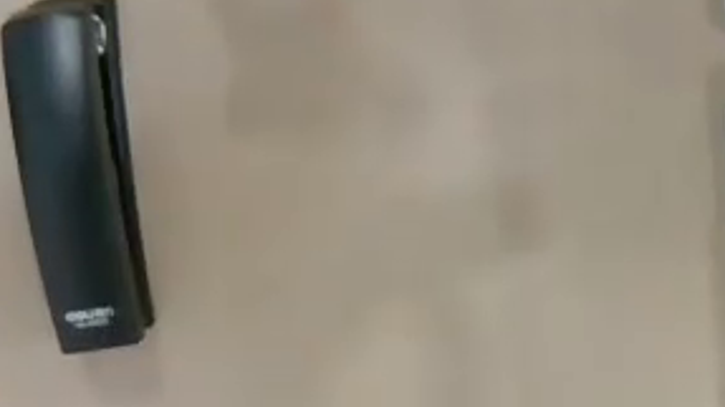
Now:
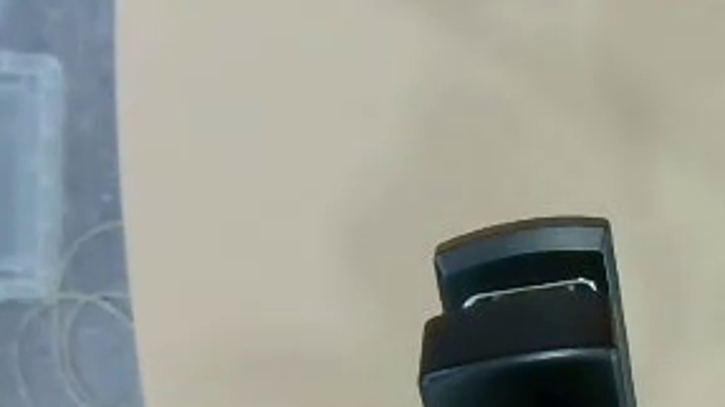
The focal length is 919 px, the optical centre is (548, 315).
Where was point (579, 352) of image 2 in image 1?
moved
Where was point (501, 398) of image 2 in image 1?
moved
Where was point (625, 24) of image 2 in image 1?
out of view
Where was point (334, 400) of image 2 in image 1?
out of view
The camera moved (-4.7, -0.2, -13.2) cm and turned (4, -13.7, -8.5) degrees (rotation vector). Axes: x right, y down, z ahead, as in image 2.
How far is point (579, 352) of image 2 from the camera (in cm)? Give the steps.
Match in image 1: it moved, so can't triangulate
Depth ≈ 11.5 cm
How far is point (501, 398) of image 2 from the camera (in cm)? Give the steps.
Match in image 1: it moved, so can't triangulate
Depth ≈ 11.7 cm
